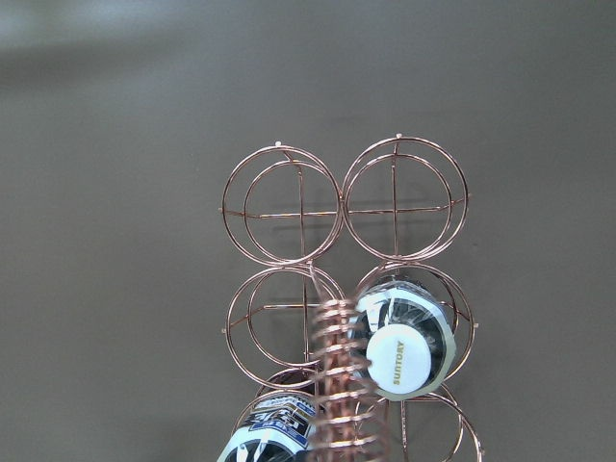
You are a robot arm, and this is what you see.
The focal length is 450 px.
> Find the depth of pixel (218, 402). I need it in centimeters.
43.3 centimeters.
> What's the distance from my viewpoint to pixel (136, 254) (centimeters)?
45.7 centimeters.
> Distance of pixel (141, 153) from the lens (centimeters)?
46.6 centimeters.
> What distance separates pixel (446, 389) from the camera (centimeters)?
39.7 centimeters.
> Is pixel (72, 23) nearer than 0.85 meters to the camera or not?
Yep.
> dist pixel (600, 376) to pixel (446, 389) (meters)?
0.136 meters.
